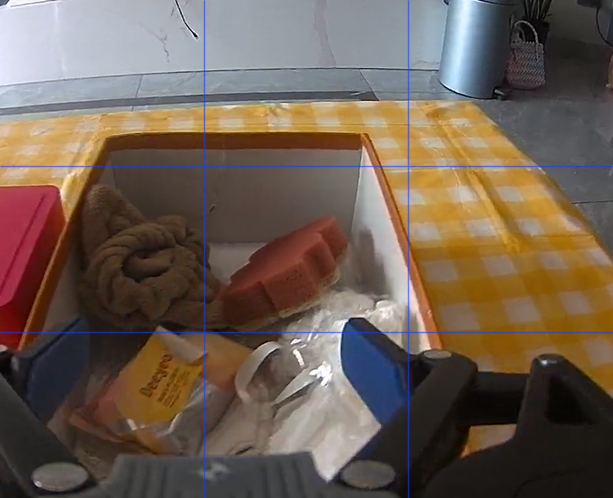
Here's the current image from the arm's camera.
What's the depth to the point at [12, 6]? about 1435 millimeters
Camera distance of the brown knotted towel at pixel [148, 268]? about 329 millimeters
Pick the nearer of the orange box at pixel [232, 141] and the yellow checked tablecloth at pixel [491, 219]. the orange box
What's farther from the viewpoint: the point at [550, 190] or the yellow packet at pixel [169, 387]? the point at [550, 190]
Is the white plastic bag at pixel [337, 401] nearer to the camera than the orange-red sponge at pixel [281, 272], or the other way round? the white plastic bag
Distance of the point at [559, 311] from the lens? about 429 millimeters
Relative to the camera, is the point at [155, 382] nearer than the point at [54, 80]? yep
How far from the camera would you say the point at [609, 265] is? about 478 millimeters
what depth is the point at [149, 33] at about 1602 millimeters
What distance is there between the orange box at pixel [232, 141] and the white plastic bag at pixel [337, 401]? about 219 millimeters
